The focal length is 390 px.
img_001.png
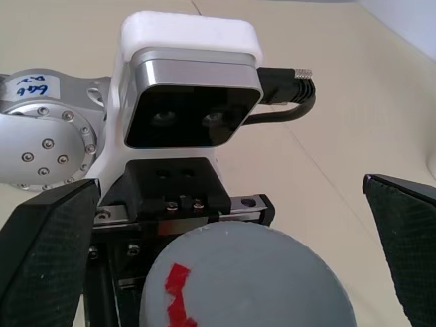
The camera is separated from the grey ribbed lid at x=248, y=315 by 3.1 inches.
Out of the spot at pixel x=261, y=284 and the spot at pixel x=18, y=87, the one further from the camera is the spot at pixel x=18, y=87.
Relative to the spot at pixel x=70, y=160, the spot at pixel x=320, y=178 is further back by 9.0 inches.
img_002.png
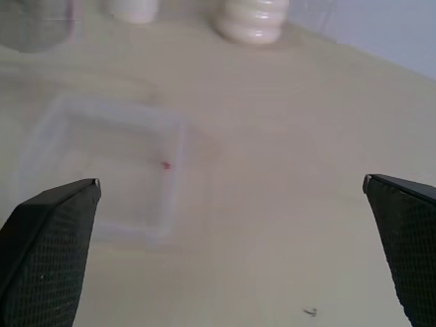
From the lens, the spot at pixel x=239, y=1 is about 21.2 inches away.
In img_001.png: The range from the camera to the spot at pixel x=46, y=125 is 6.9 inches.
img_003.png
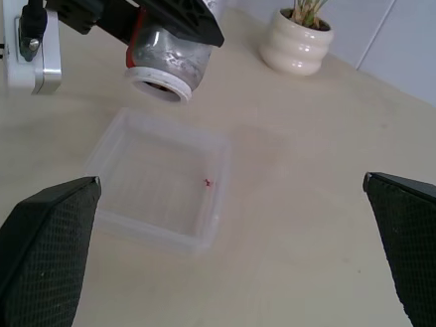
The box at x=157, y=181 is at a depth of 13.5 inches.
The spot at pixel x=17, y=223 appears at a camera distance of 2.7 inches.
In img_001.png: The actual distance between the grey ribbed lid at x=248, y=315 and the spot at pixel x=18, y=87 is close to 6.2 inches.
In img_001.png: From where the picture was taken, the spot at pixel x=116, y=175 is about 6.0 inches away.
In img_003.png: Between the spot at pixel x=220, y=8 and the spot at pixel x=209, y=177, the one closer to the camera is the spot at pixel x=220, y=8.
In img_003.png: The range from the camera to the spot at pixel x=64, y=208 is 3.0 inches.
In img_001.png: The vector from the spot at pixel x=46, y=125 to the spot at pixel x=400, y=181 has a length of 5.8 inches.
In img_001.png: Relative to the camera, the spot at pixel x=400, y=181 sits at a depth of 3.6 inches.
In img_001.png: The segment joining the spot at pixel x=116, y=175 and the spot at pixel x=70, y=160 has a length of 1.9 inches.
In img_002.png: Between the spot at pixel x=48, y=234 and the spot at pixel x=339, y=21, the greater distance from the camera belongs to the spot at pixel x=339, y=21.
